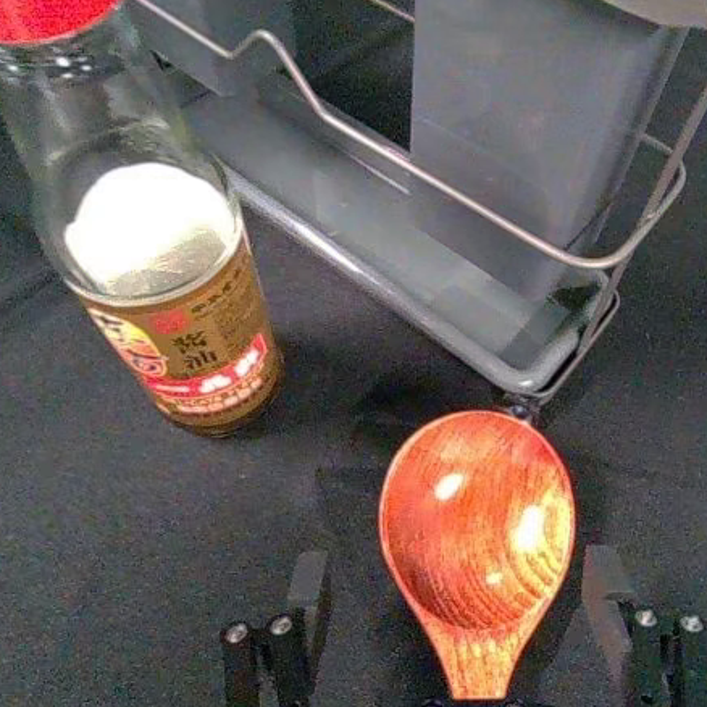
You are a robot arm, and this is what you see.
Q: Measure the width of the spoon from the image. In cm, please. Number only.
A: 5.9
Q: How much distance separates the camera from the spoon? In cm, please. Number only.
A: 20.2
